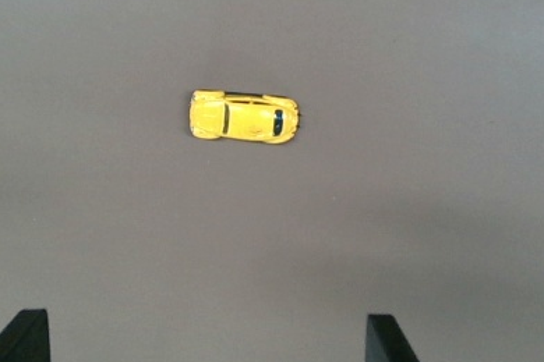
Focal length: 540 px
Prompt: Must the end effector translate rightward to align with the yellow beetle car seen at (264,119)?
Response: Yep

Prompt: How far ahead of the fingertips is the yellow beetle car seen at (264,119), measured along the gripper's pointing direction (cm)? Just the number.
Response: 35.5

